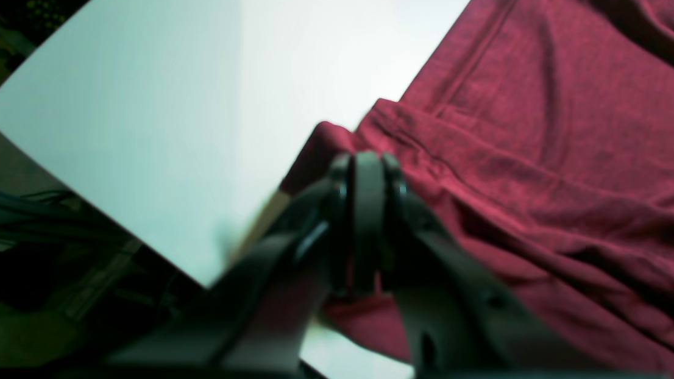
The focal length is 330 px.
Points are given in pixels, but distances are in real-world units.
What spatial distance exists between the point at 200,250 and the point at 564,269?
0.184m

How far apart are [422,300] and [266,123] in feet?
0.454

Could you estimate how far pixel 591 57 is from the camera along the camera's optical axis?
7.93 inches

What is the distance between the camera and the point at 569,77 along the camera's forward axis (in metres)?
0.197

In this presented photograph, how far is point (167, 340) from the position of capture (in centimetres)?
5.3

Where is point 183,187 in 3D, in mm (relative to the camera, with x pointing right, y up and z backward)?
(-79, 1, -176)

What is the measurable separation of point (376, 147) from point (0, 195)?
618mm

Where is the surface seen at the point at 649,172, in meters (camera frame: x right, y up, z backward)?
(0.183, 0.010, -0.181)

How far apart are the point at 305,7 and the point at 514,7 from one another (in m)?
0.135

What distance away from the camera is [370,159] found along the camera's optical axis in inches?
4.45

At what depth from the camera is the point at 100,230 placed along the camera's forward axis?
2.292ft

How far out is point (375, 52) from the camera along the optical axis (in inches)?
7.93

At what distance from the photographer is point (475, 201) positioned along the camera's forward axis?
0.172 meters

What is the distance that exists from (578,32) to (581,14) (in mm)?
15

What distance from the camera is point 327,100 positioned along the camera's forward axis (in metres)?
0.192

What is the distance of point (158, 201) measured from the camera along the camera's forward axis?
0.174m

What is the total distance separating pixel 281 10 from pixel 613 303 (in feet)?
0.813

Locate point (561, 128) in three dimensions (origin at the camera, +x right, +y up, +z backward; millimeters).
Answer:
(133, 36, -187)
